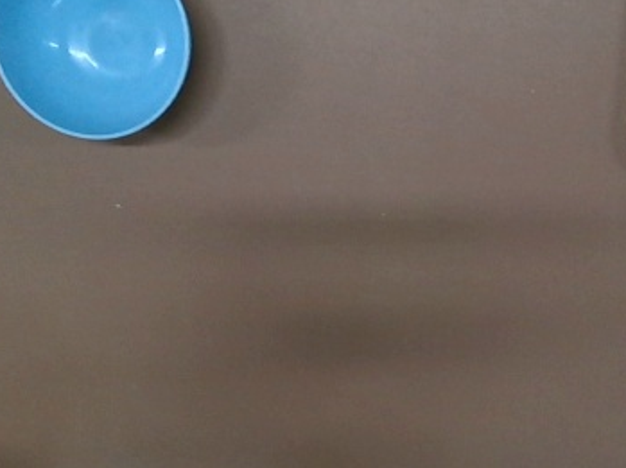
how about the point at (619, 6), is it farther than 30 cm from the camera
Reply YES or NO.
YES
